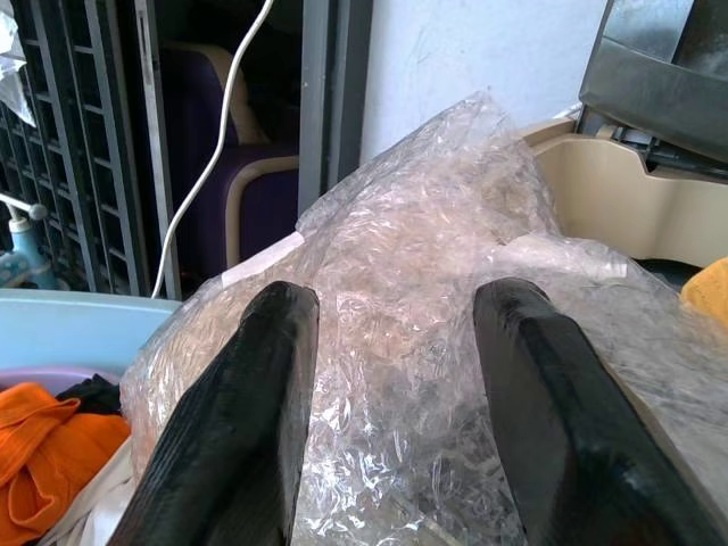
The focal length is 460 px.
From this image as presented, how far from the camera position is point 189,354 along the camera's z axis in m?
0.147

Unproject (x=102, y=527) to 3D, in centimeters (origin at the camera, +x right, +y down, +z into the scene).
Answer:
(-18.0, 18.0, 31.9)

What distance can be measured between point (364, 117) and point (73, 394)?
1.871 feet

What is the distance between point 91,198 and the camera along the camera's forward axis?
1348 millimetres

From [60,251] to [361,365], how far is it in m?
1.662

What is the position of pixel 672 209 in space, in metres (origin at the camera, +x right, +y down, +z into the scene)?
(0.256, -0.047, 0.382)

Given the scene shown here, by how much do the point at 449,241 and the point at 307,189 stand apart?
25.98 inches

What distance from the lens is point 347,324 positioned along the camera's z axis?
126 millimetres

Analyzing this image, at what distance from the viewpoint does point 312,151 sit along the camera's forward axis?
742 millimetres

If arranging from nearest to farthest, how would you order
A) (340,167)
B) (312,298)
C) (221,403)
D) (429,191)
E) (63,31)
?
(221,403) → (312,298) → (429,191) → (340,167) → (63,31)

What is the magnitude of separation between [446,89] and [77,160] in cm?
108.8

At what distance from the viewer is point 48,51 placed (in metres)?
1.104

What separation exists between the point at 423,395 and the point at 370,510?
0.028 meters

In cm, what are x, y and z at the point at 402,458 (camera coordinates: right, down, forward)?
(0.9, 4.5, 10.8)

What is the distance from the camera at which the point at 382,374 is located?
0.385 ft

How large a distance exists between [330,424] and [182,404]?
0.056 m

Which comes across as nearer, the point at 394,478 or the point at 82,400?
the point at 394,478

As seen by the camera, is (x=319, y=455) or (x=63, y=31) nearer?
(x=319, y=455)

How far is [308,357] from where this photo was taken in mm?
87

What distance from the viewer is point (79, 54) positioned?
112.2 centimetres

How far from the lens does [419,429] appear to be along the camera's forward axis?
10.9cm

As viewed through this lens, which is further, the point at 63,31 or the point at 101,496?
the point at 63,31

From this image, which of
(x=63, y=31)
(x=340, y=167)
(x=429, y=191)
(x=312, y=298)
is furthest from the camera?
(x=63, y=31)
